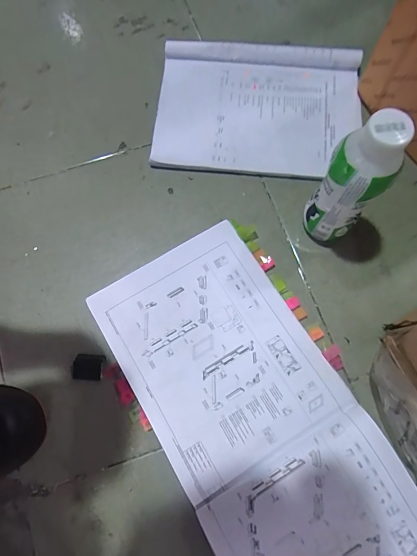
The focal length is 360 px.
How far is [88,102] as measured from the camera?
1.754ft

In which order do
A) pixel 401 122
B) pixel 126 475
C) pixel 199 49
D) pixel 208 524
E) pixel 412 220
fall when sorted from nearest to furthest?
1. pixel 401 122
2. pixel 208 524
3. pixel 126 475
4. pixel 412 220
5. pixel 199 49

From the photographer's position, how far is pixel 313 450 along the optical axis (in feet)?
1.23

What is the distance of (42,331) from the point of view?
0.46m

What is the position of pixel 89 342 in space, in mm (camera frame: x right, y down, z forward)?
(-151, 82, 454)

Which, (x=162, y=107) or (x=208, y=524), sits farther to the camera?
(x=162, y=107)

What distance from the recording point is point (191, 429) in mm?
403

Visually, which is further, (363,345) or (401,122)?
(363,345)

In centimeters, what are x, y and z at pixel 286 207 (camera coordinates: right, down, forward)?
(10.8, -9.7, 49.2)

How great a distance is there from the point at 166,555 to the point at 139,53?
27.36 inches

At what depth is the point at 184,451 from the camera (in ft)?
1.30

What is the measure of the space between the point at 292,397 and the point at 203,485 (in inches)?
5.35

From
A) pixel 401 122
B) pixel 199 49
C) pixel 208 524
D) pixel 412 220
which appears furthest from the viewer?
pixel 199 49

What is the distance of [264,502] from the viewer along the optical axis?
366 mm

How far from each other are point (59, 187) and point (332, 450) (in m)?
0.48

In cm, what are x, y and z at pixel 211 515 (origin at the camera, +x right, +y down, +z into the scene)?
(0.3, 24.9, 37.4)

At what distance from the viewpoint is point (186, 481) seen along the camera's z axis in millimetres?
389

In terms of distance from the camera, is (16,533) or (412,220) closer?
(16,533)

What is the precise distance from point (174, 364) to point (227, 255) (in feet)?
0.49

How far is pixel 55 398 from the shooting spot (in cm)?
43.2

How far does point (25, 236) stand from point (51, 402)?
0.22m

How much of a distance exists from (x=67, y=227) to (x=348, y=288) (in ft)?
1.26

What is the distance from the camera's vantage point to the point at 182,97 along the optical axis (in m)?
0.54
